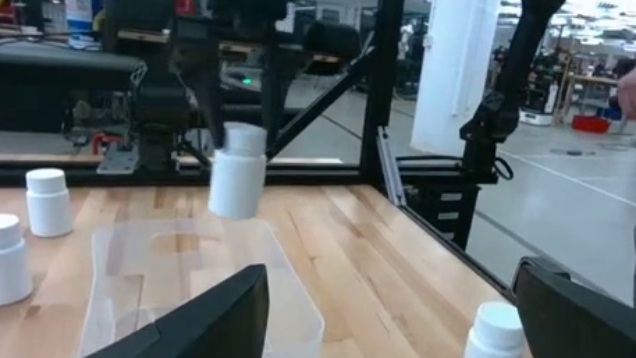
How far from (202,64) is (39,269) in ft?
0.715

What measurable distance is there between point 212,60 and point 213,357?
0.267 m

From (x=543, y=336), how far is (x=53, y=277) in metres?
0.379

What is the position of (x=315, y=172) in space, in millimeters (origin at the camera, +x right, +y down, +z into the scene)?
(-3, -10, 678)

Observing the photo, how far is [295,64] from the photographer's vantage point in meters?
0.327

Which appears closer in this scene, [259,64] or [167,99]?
[259,64]

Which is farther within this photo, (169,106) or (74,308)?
(169,106)

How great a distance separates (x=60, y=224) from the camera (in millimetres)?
441

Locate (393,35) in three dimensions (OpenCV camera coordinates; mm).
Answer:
(112, -210, 669)

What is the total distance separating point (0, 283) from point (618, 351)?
397mm

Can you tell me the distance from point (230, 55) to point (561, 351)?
11.27 inches

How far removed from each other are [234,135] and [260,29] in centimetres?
7.5

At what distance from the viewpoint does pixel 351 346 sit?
0.314 m

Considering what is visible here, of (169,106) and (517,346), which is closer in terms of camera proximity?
(517,346)

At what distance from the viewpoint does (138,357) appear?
6.4 centimetres

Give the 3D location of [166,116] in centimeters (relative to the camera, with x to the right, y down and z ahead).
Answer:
(-20.2, -8.3, 62.9)

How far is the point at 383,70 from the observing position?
68.4 cm

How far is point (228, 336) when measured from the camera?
0.261 ft

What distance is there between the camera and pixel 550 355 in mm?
85

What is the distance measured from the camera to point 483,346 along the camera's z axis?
270 mm

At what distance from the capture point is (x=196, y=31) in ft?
1.023
